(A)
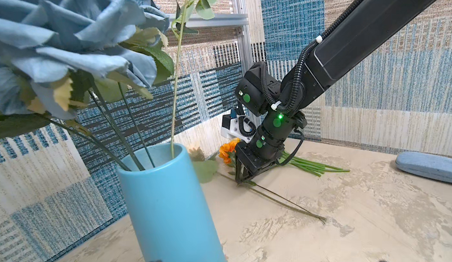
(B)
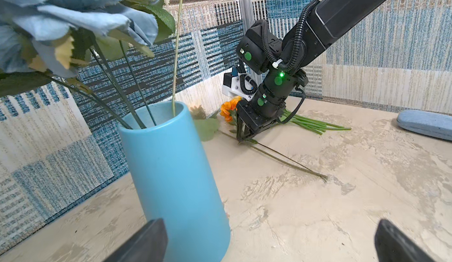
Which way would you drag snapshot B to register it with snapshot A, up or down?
down

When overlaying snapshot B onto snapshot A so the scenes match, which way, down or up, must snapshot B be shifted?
down

